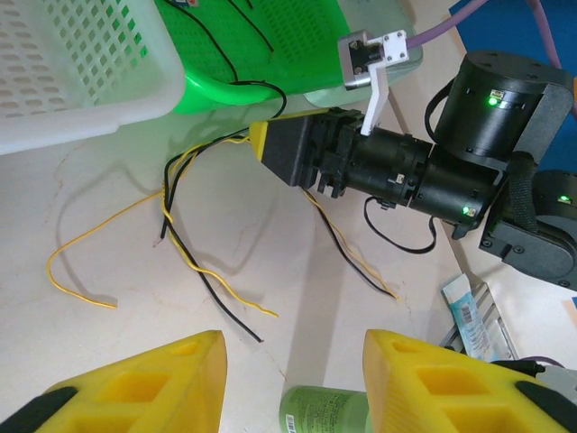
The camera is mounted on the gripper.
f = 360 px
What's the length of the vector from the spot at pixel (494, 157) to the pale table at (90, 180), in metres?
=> About 0.302 m apart.
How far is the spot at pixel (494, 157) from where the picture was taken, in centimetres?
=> 23.3 cm or so.
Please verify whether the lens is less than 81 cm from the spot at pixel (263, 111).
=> yes
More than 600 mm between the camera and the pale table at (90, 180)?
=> no
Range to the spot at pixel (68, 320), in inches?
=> Approximately 9.8 in.
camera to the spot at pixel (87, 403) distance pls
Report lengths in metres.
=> The camera is 0.060 m from the spot at pixel (87, 403).
